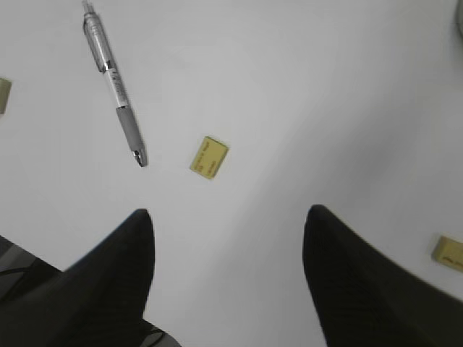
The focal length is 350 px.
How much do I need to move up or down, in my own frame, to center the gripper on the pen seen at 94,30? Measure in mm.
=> In the gripper's frame, the pen seen at 94,30 sits relative to its pointing line, up or down, at 48 mm up.
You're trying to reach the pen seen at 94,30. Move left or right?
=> Horizontally, the pen seen at 94,30 is offset from the gripper to the left.
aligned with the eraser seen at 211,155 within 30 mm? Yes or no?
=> No.
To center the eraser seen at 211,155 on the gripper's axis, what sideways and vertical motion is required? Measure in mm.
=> The alignment correction needed for the eraser seen at 211,155 in the tool frame is 12 mm left and 48 mm down.
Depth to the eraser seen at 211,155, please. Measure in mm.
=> The eraser seen at 211,155 appears at a camera distance of 302 mm.
